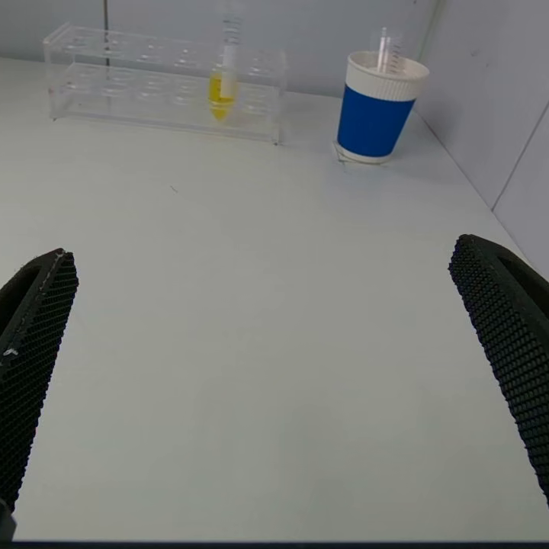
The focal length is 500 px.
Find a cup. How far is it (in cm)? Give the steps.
Location: (382, 92)
Opposite edges: (373, 163), (387, 72)
Span in the image = √((387 − 373)² + (163 − 72)²) = 92 px
Real span ≈ 9.0 cm
Depth = focal length × real span / span in the image = 500 × 9.0 / 92 = 48.9 cm
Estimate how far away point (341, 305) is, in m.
0.331
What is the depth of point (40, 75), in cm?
59.4
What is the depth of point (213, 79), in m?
0.494
